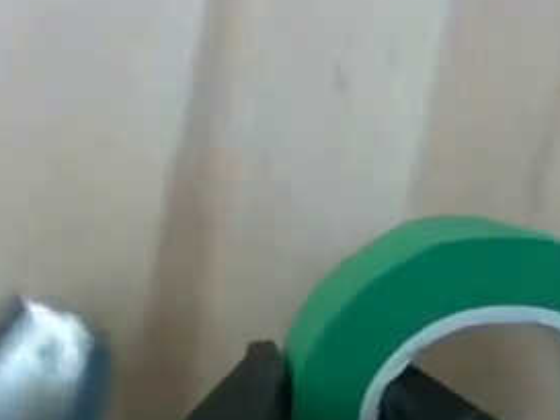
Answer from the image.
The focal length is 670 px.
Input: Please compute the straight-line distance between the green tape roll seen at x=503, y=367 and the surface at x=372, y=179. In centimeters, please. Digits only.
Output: 5.5
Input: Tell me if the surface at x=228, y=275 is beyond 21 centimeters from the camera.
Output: no
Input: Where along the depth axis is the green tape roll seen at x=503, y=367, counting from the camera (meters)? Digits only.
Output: 0.156
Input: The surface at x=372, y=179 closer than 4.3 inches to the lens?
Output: no
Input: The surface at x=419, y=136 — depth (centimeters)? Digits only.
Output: 15.8
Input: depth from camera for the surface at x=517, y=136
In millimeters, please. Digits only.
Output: 164
